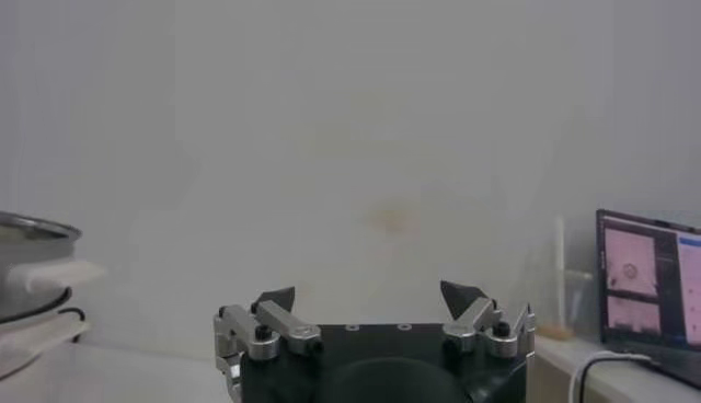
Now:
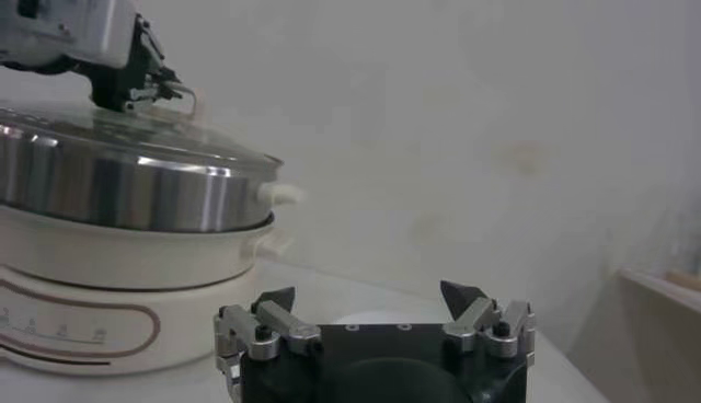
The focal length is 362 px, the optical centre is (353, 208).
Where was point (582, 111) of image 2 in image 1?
[439, 169]
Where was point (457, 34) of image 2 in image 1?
[314, 100]
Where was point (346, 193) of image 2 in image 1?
[206, 263]
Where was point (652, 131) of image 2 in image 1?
[504, 187]
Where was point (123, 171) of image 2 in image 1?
out of view
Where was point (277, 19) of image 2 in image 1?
[127, 85]
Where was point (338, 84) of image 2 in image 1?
[195, 150]
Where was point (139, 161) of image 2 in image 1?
out of view
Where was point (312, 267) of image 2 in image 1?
[168, 351]
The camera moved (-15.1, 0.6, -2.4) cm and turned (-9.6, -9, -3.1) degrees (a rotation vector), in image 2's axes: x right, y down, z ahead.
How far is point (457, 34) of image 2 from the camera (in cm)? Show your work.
Match in image 1: (314, 100)
Lens distortion: small
Corrected for the turn = (314, 100) rotated by (9.6, 9, 3.1) degrees = (378, 30)
Parallax in x = 378 - 457 = -79 px
Pixels from centre = 378 - 353 = 25 px
Depth = (focal length · move right - pixels from centre · move ahead) / parallax = (362 · (-15.1) - 25 · (-2.4)) / (-79) = (-5466.2 - (-60)) / (-79) = -5406.2 / (-79) = 68.4 cm
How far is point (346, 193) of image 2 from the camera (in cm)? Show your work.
Match in image 1: (206, 263)
Lens distortion: small
Corrected for the turn = (206, 263) rotated by (9.6, 9, 3.1) degrees = (269, 195)
Parallax in x = 269 - 346 = -77 px
Pixels from centre = 269 - 353 = -84 px
Depth = (focal length · move right - pixels from centre · move ahead) / parallax = (362 · (-15.1) - (-84) · (-2.4)) / (-77) = (-5466.2 - 201.6) / (-77) = -5667.8 / (-77) = 73.6 cm
